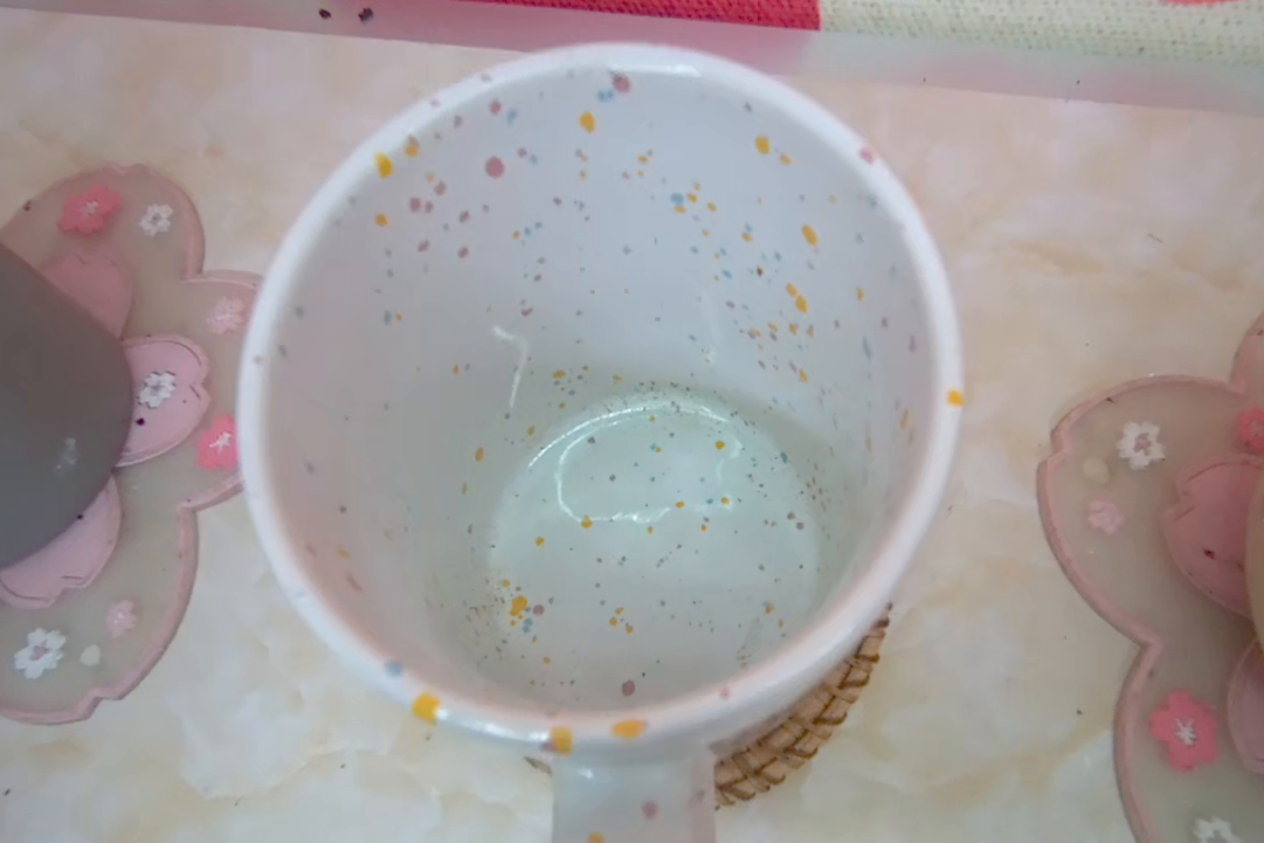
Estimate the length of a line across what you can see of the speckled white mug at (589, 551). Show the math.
Real span ≈ 7.7 cm
Edge pixels: (238, 414), (847, 653)
Apparent span = √((847 - 238)² + (653 - 414)²) = 654 px
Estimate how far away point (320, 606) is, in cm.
8.8
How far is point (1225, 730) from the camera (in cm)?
17.2
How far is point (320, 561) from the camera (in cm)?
9.4
